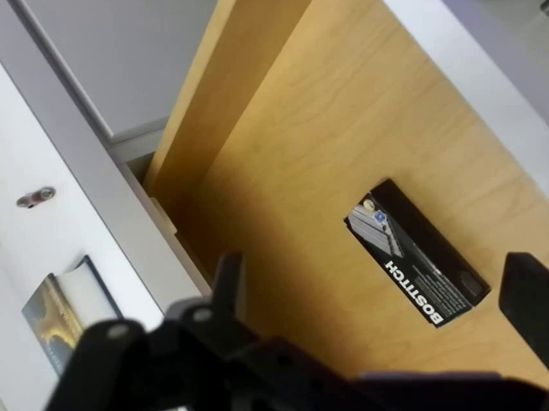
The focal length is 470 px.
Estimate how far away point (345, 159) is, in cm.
38.1
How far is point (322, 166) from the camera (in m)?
0.40
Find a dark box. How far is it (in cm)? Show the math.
Position in the image: (431, 273)
Edges: (362, 199), (466, 311)
Span in pixels = sqrt((466 - 362)^2 + (311 - 199)^2) = 153 px
Actual span ≈ 11.1 cm
Distance from the camera = focal length * actual span / span in pixels = 470 * 11.1 / 153 = 34.1 cm
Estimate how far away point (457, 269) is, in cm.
34.4
